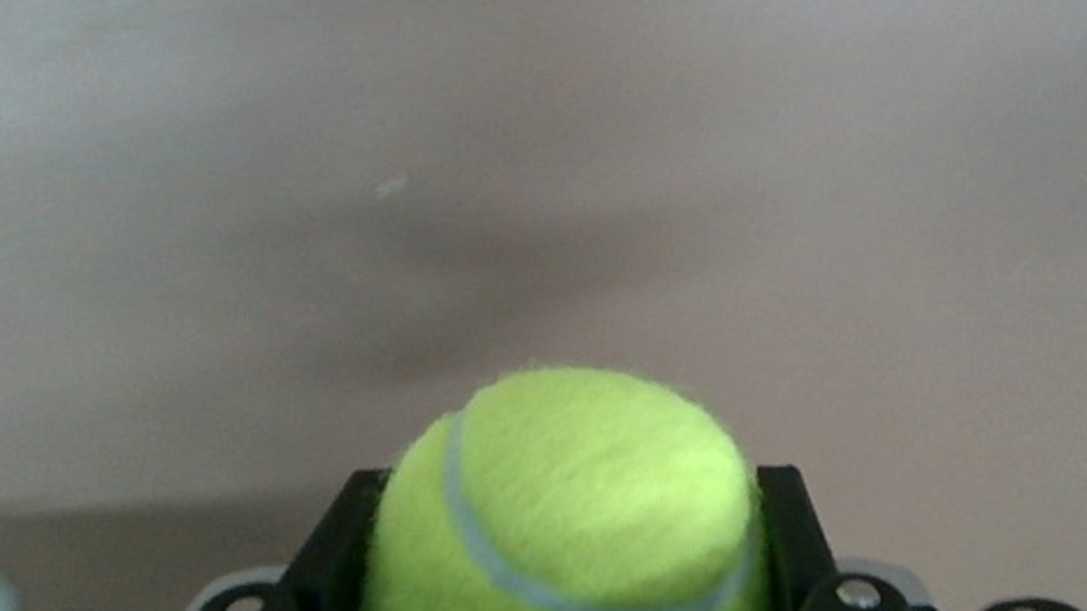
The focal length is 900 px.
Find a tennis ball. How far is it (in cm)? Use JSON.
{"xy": [565, 565], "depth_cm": 12.3}
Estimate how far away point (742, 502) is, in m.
0.141
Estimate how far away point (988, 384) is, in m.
0.344
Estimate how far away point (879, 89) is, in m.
0.312
